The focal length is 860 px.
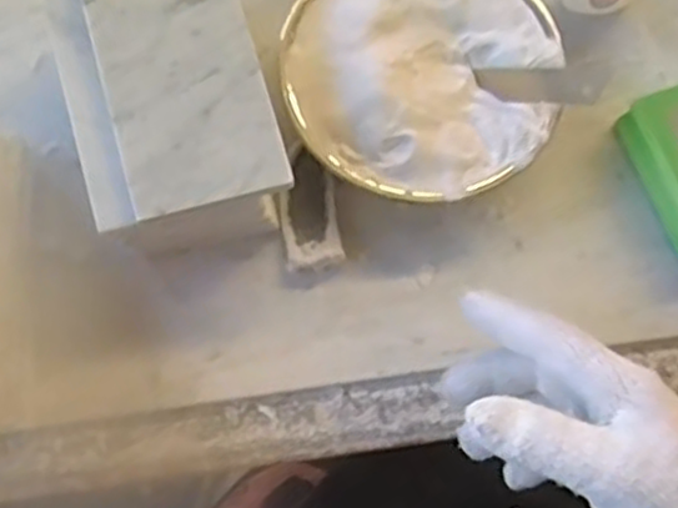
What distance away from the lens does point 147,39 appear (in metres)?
0.42

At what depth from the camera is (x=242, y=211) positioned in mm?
472

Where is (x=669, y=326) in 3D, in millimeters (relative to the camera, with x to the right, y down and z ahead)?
(183, 41, 492)

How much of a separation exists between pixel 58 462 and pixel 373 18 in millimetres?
290

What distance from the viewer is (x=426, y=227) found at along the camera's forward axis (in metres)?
0.48

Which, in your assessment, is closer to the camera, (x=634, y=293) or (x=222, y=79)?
(x=222, y=79)

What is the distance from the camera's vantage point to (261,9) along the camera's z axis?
1.643 ft

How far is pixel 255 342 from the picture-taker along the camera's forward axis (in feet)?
1.54

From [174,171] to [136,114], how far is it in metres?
0.03

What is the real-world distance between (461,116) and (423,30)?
51mm

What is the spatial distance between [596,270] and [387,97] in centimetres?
15.6

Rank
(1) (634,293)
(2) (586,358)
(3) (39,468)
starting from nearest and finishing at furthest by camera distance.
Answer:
(2) (586,358)
(3) (39,468)
(1) (634,293)

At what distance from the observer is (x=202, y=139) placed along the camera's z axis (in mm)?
409

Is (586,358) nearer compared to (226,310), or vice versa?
(586,358)

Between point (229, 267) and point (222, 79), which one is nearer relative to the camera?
point (222, 79)

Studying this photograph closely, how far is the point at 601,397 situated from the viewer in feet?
1.23

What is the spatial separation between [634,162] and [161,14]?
275mm

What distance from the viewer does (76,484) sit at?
0.45m

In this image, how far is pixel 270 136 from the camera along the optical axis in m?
0.41

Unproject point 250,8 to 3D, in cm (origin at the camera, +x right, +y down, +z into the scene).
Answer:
(-5.2, -14.1, 49.9)

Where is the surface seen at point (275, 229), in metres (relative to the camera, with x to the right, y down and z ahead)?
(-0.036, -0.013, 0.473)

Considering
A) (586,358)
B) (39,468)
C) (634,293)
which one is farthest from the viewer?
(634,293)

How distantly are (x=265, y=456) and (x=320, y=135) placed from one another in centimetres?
17.4
